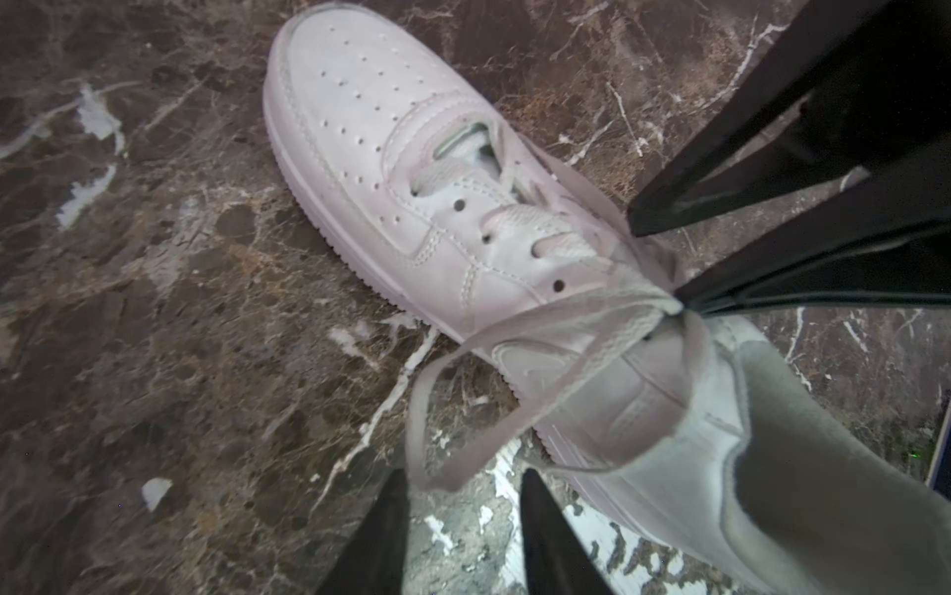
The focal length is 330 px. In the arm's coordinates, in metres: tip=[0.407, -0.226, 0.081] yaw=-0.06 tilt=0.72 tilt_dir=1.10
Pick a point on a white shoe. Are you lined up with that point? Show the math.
White shoe: pixel (503, 253)
Where the gripper would land if it went straight down: (411, 441)
Offset right in the picture: about 0.012 m
Offset up in the picture: about 0.065 m
Picture right, in the arm's axes = (cos(yaw), sin(yaw)) = (cos(-0.06), sin(-0.06)) = (0.998, -0.060)
Picture up, in the arm's axes = (-sin(yaw), cos(yaw)) = (0.060, 0.998)
Move = offset right * picture right + offset up * picture up = 0.012 * (0.998, -0.060) + 0.065 * (0.060, 0.998) = (0.016, 0.064) m
Goal = tip + move = (0.407, -0.226) + (0.016, 0.064) = (0.423, -0.162) m
Length of the move = sqrt(0.016^2 + 0.064^2) = 0.066 m
Lined up (within 0.02 m)? 0.066 >= 0.02, so no
